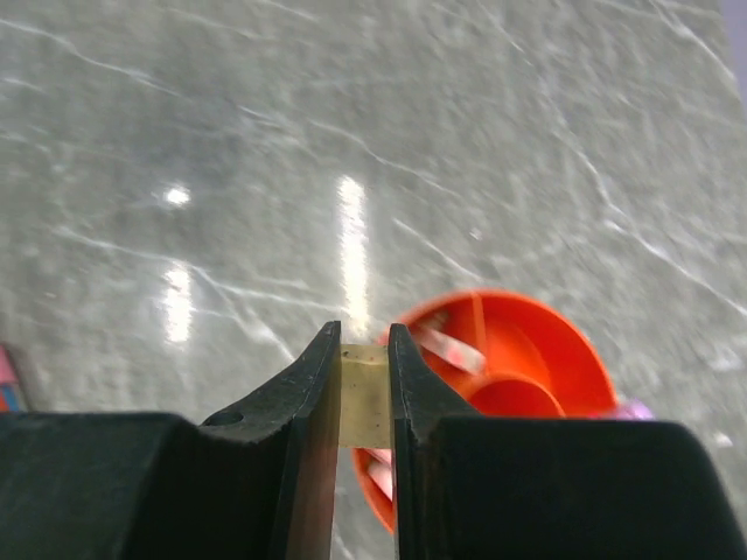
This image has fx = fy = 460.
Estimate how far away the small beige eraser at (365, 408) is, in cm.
14.4
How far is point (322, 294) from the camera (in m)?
0.341
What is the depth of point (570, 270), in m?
0.370
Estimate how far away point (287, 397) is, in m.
0.087
